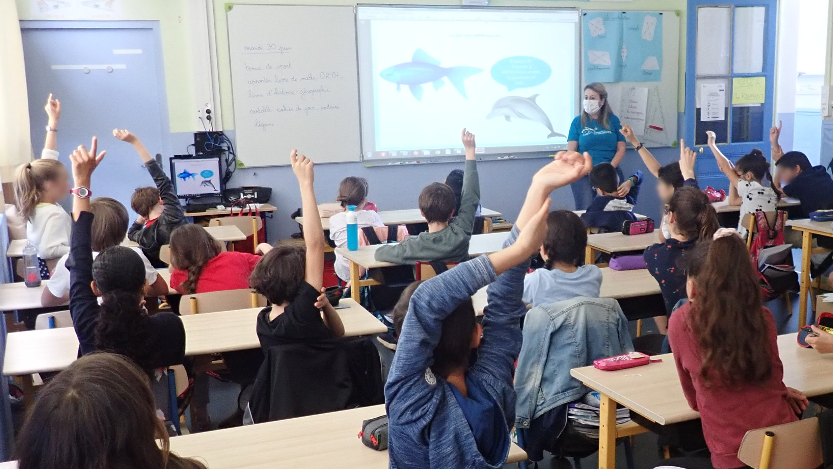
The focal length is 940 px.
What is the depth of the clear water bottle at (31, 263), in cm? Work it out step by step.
Opposite edges: (26, 239), (30, 287)
Physical span ≈ 25.4 cm
Apparent span = √((30 − 26)² + (287 − 239)²) = 48 px
Distance = focal length × physical span / apparent span = 940 × 25.4 / 48 = 497.4 cm
